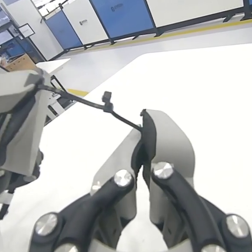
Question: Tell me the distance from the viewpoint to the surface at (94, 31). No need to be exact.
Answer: 386cm

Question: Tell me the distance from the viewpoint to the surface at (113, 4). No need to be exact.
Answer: 307cm

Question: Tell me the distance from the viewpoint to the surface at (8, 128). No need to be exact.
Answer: 10cm

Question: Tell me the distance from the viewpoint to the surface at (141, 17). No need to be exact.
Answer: 288cm

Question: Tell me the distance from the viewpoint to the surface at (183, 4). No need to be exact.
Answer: 229cm

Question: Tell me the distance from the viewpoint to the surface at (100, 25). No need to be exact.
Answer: 362cm

